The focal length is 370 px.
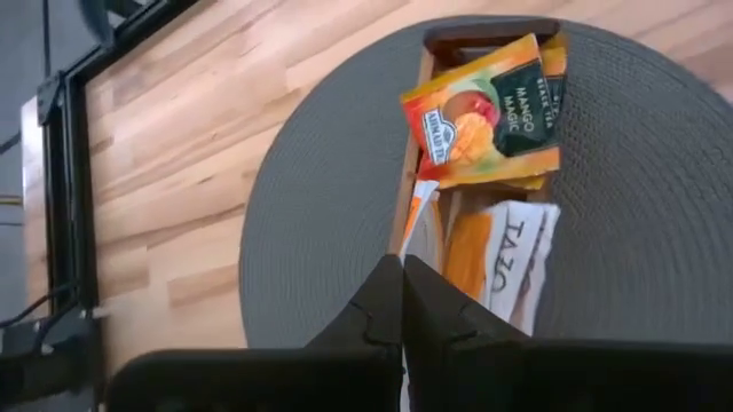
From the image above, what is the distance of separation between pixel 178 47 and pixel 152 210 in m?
0.186

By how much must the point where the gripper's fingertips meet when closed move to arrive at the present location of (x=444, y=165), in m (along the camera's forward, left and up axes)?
(0.093, -0.034, 0.042)

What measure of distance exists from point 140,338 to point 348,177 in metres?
0.309

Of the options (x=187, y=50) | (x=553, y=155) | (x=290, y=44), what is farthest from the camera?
(x=187, y=50)

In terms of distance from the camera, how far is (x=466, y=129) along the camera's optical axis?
0.644ft

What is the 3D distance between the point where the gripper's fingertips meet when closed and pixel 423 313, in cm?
3.5

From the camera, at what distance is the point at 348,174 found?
0.298 meters

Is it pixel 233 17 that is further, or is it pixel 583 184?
pixel 233 17

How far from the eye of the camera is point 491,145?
18.8cm

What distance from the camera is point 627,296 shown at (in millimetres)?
208

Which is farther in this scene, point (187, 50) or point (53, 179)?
point (53, 179)

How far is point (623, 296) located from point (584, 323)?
26 mm

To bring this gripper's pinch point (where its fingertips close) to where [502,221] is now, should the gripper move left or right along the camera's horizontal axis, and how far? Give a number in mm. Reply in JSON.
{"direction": "right", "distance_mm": 55}

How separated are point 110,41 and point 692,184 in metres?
0.569

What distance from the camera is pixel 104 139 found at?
0.471 m

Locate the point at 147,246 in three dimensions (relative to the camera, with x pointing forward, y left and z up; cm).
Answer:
(41.5, 24.3, -4.3)

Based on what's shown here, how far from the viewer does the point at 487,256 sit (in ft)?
0.581

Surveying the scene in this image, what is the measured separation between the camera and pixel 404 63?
0.926 ft

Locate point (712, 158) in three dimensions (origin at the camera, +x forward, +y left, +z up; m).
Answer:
(0.195, -0.185, 0.027)

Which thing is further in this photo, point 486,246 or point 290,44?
point 290,44

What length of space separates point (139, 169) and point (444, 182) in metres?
0.384

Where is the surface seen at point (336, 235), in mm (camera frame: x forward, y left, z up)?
(299, 22, -21)

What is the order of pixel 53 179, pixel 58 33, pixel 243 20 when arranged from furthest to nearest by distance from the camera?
1. pixel 58 33
2. pixel 53 179
3. pixel 243 20

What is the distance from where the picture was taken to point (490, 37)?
19.1cm

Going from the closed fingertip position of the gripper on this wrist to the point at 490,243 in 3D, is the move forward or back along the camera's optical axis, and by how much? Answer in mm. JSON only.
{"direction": "forward", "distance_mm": 68}

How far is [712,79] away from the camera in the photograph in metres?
0.199

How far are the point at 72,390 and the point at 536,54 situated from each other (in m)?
0.553
